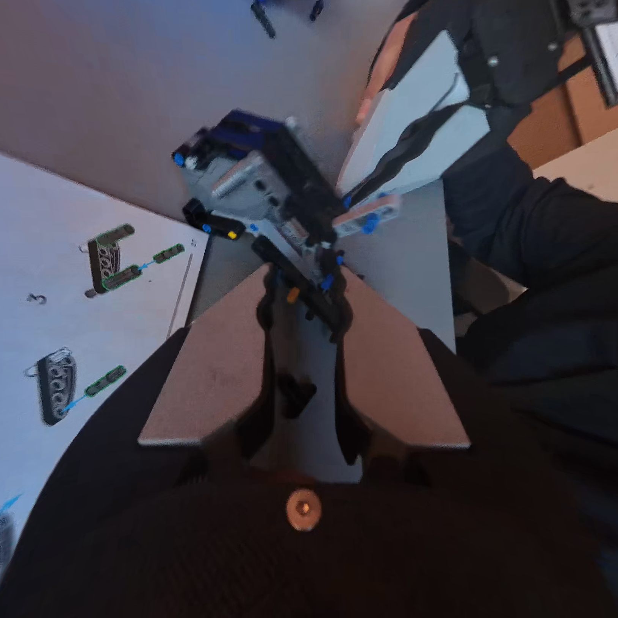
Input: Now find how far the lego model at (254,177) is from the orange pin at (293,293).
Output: About 6.9 cm.
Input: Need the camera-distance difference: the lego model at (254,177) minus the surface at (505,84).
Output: About -4.9 cm.
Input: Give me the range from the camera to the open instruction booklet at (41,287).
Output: About 12.2 cm.
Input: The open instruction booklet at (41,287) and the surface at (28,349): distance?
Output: About 2.5 cm.
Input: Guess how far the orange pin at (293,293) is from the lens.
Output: About 17.4 cm.
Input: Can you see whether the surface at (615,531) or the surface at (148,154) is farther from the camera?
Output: The surface at (615,531).
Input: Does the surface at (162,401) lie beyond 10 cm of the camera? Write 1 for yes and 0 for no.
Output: 0
